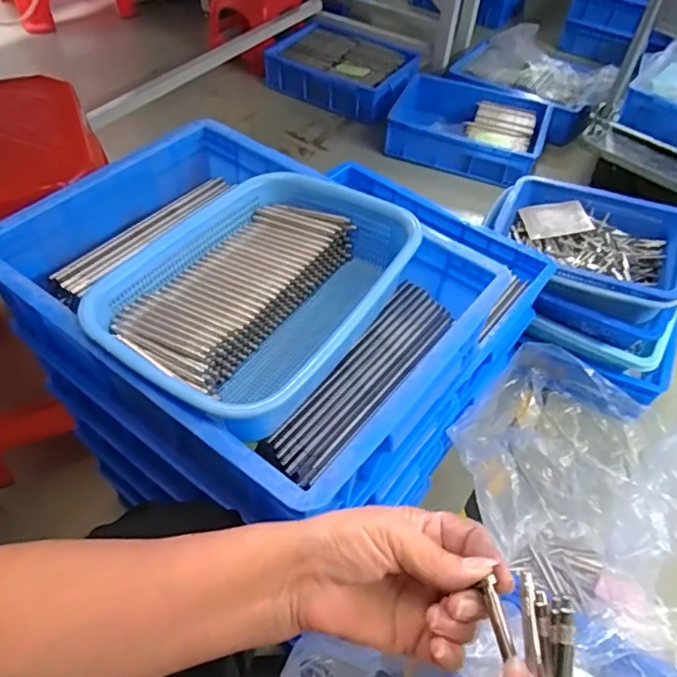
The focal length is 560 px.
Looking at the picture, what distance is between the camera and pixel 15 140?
69.8cm

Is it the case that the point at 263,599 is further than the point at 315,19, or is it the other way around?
the point at 315,19

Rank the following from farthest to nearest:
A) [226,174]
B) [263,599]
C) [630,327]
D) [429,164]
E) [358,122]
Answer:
[358,122]
[429,164]
[630,327]
[226,174]
[263,599]

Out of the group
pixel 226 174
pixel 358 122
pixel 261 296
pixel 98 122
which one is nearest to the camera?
pixel 261 296

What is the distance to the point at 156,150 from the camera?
609 mm

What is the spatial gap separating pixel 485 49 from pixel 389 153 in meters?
0.612

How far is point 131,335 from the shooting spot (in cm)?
46.2

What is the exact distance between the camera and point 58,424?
0.815 m

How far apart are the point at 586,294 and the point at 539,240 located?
0.462ft

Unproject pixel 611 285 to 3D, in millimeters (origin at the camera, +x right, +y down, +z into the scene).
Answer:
(437, -83, 902)

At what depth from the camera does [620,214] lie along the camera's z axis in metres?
1.018

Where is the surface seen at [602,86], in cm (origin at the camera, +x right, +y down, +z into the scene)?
(73.2, -69.7, 158.1)

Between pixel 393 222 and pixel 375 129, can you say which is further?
pixel 375 129

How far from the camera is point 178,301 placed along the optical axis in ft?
1.649

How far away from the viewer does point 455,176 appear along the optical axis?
60.12 inches

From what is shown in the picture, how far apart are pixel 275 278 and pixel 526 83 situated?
1440 mm

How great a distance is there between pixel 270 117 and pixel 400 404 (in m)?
1.459

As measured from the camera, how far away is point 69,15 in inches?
77.53

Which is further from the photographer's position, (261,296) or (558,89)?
(558,89)

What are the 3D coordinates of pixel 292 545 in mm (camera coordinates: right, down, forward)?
(-26, 116, 305)

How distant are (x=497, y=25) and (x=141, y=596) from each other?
242.9 cm

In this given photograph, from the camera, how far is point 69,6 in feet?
6.417

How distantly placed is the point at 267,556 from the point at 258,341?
24.7 cm
